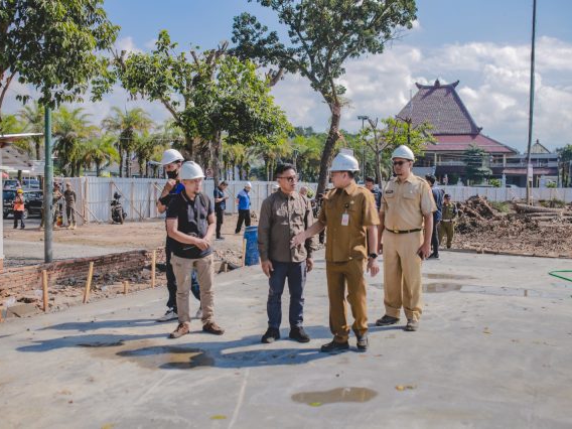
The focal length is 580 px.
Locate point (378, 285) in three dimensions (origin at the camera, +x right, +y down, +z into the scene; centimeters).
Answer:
(154, 119, 975)

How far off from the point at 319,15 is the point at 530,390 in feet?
59.7

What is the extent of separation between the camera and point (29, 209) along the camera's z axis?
27.2 m

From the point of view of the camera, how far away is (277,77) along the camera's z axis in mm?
22280

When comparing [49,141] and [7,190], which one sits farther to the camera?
[7,190]

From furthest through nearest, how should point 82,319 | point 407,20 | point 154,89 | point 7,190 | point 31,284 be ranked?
point 7,190 > point 407,20 > point 154,89 > point 31,284 > point 82,319

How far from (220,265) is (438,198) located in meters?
4.78

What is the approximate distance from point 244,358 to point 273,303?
0.75 meters

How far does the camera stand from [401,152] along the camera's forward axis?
6831mm

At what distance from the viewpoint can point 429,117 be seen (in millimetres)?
72469

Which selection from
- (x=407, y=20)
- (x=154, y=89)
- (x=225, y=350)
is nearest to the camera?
(x=225, y=350)

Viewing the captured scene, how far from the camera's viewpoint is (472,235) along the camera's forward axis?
72.9 ft

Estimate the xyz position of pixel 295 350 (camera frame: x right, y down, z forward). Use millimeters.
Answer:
(96, 1361, 5797)

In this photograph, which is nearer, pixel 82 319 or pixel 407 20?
pixel 82 319

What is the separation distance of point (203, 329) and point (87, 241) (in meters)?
11.7

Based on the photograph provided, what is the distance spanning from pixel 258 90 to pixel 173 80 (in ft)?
8.06

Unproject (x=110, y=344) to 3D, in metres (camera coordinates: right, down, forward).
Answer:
(-1.84, 1.37, 6.08)

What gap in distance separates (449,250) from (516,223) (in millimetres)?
10012

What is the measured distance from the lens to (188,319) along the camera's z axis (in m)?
6.49

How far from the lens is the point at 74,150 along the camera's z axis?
4370 centimetres

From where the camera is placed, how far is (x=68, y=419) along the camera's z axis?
413 centimetres

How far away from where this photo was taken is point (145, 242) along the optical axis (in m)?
17.2

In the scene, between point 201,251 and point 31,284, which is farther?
point 31,284
